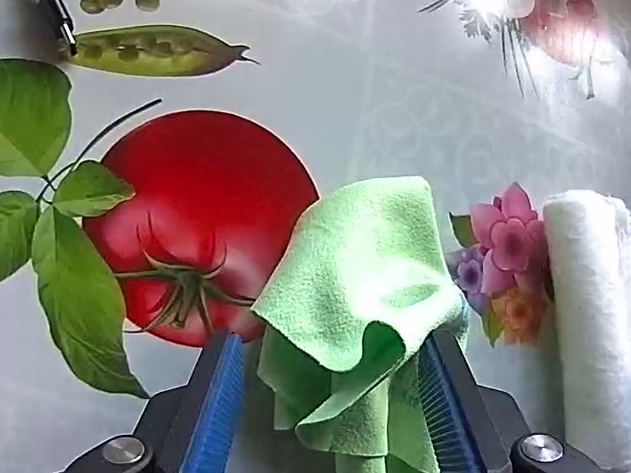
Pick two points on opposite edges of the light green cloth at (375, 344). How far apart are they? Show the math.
True size ~ 5.4 cm
Opposite edges: (262, 380), (465, 317)
Apparent size = sqrt((465 - 262)**2 + (380 - 317)**2) = 213 px
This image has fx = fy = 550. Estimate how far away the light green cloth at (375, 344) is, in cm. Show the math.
Depth = focal length * true size / apparent size = 550 * 5.4 / 213 = 13.9 cm
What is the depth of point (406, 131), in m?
0.18
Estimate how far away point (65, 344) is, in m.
0.13
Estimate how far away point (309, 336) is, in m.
0.12
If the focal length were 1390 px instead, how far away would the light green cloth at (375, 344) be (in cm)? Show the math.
Depth = focal length * true size / apparent size = 1390 * 5.4 / 213 = 35.2 cm
